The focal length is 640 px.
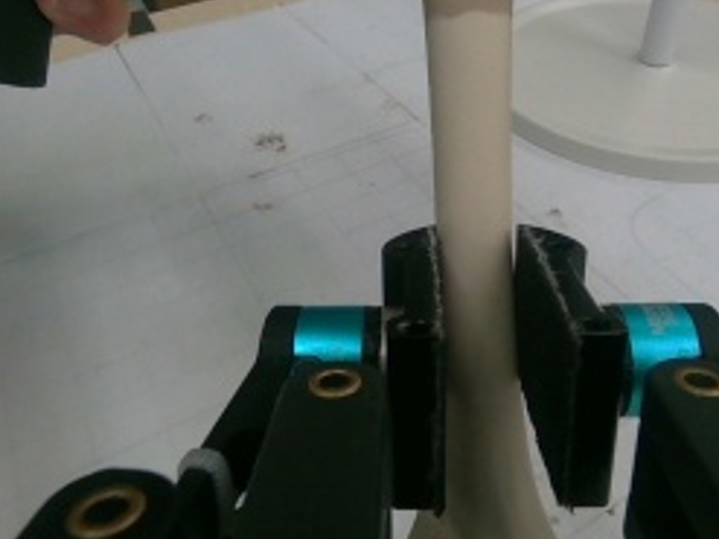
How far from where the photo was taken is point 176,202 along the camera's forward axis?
316 mm

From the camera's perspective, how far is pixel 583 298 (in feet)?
0.26

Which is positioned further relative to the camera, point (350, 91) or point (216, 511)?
point (350, 91)

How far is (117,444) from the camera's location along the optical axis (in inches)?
8.66

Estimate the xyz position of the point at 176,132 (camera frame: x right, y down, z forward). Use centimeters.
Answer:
(-10.2, -7.7, 36.2)

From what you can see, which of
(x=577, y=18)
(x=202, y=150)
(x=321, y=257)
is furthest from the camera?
(x=577, y=18)

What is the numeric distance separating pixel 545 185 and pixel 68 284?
22.0 cm

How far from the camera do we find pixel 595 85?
1.130ft

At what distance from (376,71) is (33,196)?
20.7 cm

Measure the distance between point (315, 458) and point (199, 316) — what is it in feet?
0.68

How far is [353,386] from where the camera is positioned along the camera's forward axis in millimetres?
69

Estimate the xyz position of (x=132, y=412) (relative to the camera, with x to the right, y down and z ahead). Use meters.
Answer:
(-0.079, 0.050, 0.229)

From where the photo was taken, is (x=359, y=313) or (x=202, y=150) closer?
(x=359, y=313)

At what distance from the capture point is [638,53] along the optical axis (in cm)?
36.1

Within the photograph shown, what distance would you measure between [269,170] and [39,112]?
165 millimetres

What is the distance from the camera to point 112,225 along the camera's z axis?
0.31 m

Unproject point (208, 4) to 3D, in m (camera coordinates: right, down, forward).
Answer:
(-0.118, -0.210, 0.506)

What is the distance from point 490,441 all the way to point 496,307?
0.83 inches

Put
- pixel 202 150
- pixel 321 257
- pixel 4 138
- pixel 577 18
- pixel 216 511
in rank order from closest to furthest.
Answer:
pixel 216 511
pixel 321 257
pixel 202 150
pixel 4 138
pixel 577 18

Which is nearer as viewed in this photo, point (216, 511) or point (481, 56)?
point (216, 511)

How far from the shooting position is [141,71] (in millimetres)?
422

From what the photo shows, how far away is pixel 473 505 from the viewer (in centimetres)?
10.0

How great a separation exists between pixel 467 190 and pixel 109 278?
221mm
